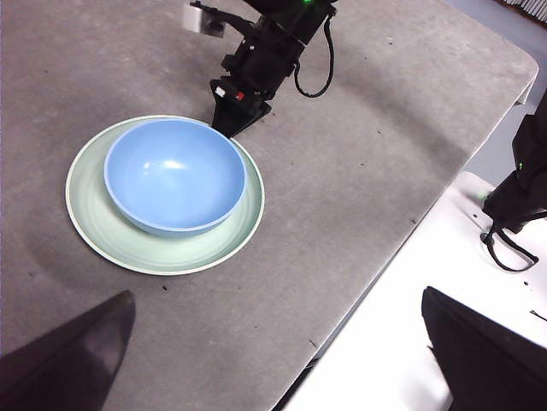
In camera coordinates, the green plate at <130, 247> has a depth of forty centimetres.
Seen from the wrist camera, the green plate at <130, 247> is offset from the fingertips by fifteen centimetres left.
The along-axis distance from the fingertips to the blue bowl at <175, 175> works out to thirty-four centimetres.
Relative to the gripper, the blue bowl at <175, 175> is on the left.
